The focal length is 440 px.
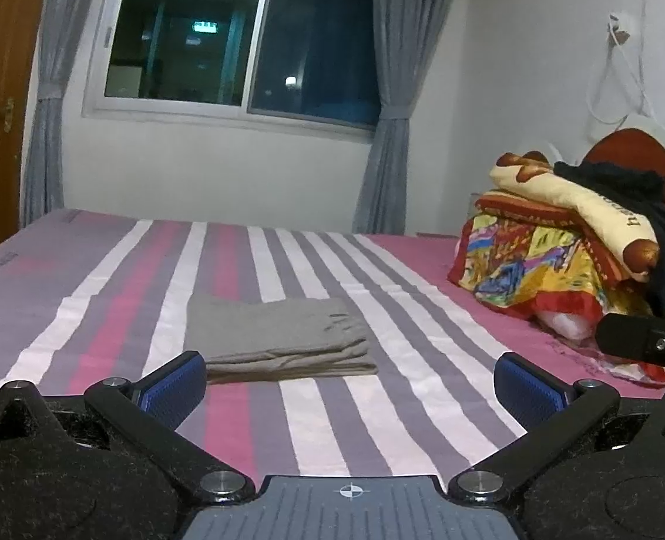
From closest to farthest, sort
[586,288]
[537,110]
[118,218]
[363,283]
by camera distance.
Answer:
[586,288], [363,283], [118,218], [537,110]

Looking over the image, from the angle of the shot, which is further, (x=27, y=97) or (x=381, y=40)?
(x=381, y=40)

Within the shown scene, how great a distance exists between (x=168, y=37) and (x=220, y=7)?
1.000 feet

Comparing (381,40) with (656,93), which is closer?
(656,93)

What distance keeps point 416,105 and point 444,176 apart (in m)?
0.44

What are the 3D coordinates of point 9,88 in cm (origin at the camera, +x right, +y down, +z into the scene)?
(-151.6, -81.5, 150.3)

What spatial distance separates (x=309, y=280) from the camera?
1.08 metres

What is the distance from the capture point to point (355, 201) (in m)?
2.34

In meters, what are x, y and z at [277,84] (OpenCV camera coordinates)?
(-0.287, -0.938, 2.098)

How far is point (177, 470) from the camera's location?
65 millimetres

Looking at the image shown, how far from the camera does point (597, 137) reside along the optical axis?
1.40 m

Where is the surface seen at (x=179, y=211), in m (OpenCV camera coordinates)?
(-0.741, -0.279, 2.035)

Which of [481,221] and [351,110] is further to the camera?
[351,110]

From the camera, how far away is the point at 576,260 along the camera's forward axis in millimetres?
895

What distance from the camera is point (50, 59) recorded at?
1467 mm

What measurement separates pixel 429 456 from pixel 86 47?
2.13m

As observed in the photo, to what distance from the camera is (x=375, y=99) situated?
2267mm

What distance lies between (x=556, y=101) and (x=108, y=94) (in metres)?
2.04

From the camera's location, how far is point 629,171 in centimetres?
89.2

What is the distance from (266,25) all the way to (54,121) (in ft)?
3.76

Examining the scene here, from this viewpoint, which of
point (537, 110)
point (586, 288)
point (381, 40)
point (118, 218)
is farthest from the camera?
point (381, 40)

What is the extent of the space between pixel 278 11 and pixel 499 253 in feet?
5.57

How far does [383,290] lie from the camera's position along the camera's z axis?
3.530 ft
